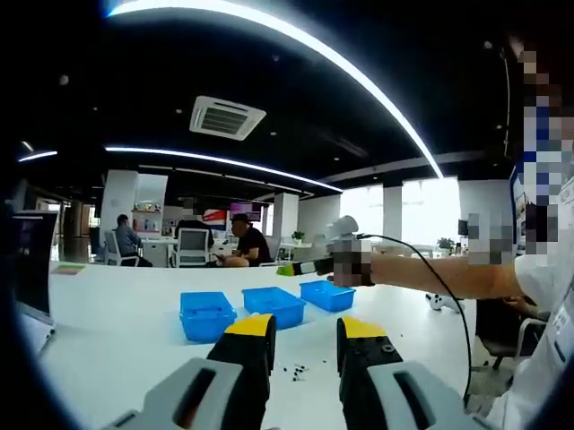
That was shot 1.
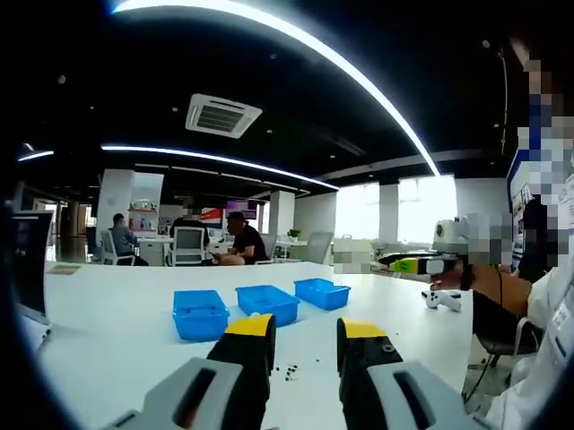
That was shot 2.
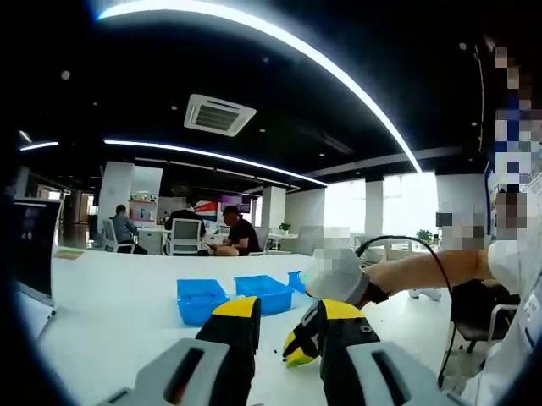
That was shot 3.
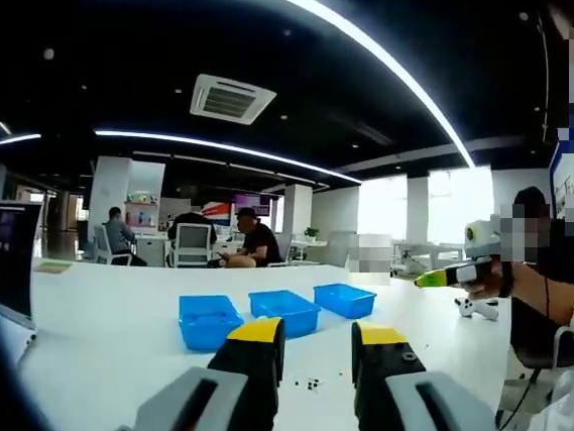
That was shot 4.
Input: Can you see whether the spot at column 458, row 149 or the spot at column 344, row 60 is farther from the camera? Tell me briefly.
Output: The spot at column 458, row 149 is more distant.
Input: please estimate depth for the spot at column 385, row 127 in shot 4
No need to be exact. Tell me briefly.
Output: Looks like 3.0 m.
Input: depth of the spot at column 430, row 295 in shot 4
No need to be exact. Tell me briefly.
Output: Depth: 0.6 m.
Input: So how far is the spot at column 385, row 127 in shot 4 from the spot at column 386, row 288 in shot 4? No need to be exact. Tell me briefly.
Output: Roughly 3.1 m.
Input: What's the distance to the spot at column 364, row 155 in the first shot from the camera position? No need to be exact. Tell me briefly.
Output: I'd estimate 3.6 m.
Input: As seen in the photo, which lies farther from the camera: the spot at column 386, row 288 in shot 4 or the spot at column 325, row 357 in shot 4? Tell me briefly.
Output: The spot at column 386, row 288 in shot 4 sits farther back.
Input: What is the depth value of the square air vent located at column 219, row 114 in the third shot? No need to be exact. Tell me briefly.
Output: 2.1 m from the camera.
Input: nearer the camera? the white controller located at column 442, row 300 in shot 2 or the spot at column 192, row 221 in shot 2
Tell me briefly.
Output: That's the white controller located at column 442, row 300 in shot 2.
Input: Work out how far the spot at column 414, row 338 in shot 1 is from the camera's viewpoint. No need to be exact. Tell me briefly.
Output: I'd say 0.3 m.
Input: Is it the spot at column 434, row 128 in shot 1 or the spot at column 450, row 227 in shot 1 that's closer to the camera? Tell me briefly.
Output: The spot at column 434, row 128 in shot 1.
